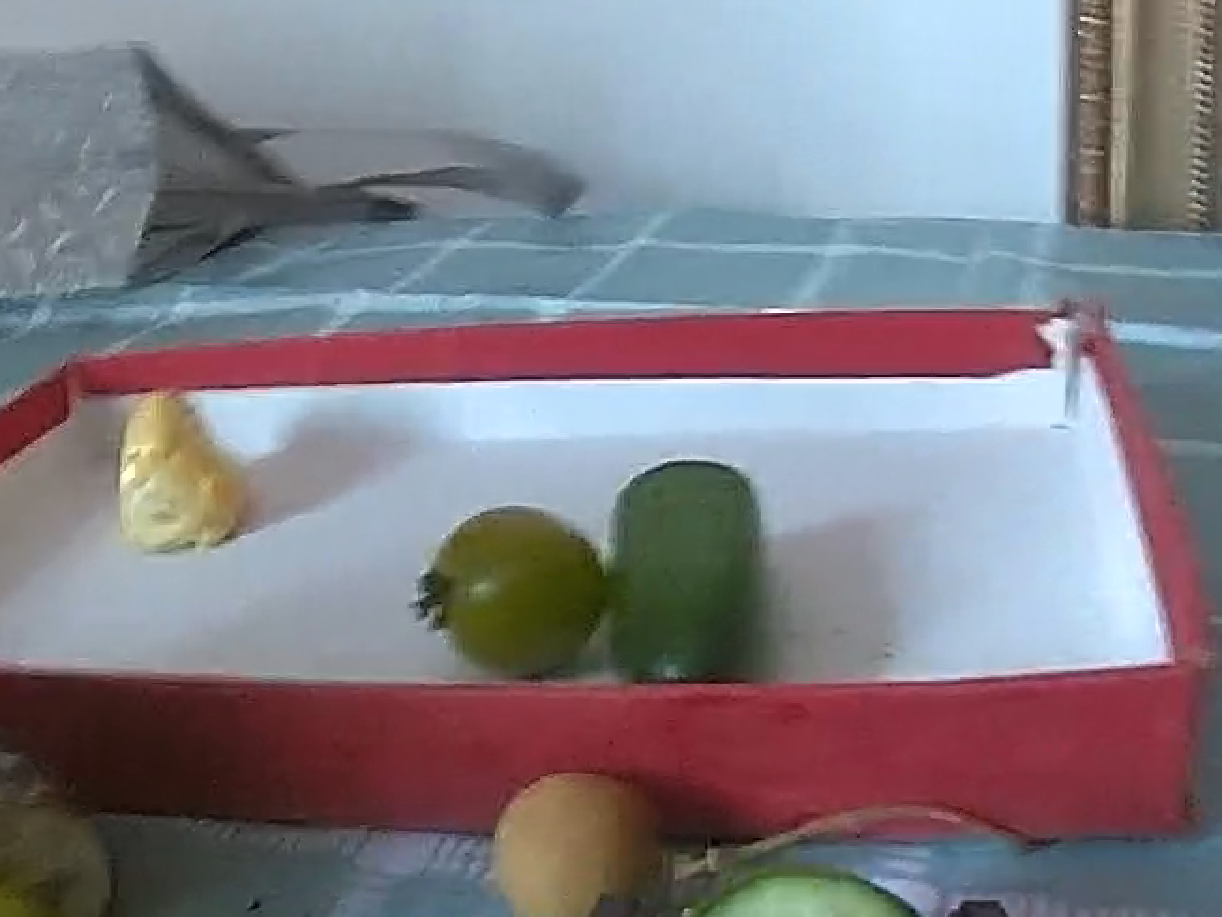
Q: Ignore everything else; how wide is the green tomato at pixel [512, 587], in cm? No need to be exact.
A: 4 centimeters
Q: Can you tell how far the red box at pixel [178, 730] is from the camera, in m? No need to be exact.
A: 0.23 meters
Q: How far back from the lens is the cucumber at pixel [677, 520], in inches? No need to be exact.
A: 11 inches
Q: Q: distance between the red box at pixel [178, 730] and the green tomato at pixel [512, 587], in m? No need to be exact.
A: 0.07 meters
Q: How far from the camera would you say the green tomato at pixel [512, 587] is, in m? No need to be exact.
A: 0.27 meters
